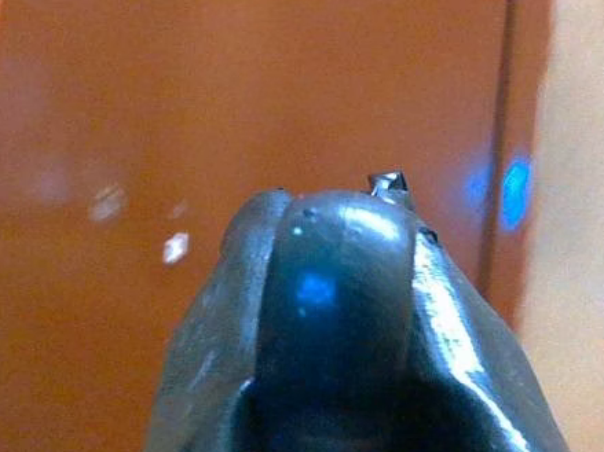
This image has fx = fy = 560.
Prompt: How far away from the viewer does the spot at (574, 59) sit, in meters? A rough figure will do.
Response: 0.59

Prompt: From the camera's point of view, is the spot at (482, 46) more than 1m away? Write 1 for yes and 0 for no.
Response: 0

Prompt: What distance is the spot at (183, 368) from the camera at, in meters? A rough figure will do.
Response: 0.06

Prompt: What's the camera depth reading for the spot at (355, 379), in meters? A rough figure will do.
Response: 0.06

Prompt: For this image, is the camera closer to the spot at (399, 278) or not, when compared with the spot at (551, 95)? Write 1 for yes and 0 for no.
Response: 1

